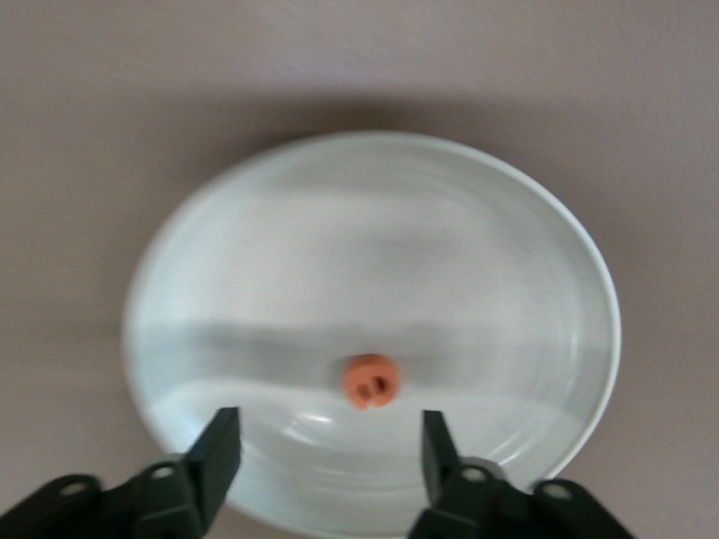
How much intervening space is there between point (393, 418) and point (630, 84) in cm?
17.3

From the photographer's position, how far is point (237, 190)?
0.15 metres

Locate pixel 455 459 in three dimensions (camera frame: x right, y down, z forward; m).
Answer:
(0.026, 0.053, 0.120)

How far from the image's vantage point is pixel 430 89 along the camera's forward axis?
0.16 m

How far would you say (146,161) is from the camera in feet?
0.56

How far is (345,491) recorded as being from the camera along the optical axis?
8.85 inches

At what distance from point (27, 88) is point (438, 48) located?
0.497 ft

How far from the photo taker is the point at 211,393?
0.20m

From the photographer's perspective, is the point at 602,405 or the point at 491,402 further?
the point at 491,402

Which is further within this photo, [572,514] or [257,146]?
[257,146]

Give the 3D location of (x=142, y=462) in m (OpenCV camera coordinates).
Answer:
(-0.120, 0.104, 0.234)

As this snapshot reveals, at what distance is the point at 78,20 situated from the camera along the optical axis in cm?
15.1

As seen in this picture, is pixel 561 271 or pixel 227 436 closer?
pixel 227 436

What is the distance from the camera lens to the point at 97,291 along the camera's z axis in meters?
0.19

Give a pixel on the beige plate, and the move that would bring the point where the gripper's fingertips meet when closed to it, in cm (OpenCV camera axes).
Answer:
(225, 258), offset (-4.5, -6.5, 1.4)

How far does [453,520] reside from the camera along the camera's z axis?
8.9 cm

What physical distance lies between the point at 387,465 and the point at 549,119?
179mm

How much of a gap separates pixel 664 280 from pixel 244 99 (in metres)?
0.19
